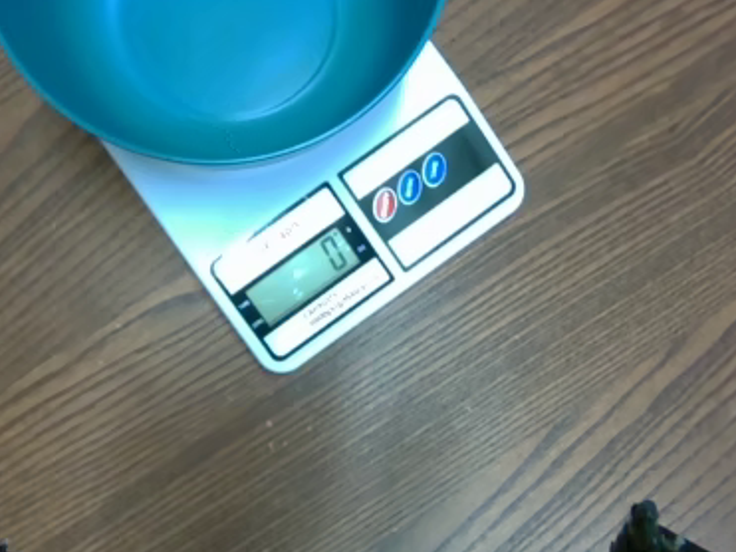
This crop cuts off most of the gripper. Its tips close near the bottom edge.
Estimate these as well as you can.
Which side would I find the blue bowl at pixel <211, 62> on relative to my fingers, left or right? left
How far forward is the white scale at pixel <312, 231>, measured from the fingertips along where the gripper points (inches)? 8.5
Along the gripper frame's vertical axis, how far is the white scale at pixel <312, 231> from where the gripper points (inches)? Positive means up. -0.9
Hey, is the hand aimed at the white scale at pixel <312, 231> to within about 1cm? no
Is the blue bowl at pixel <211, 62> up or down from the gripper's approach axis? up
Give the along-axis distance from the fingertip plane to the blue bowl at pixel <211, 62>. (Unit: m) 0.242
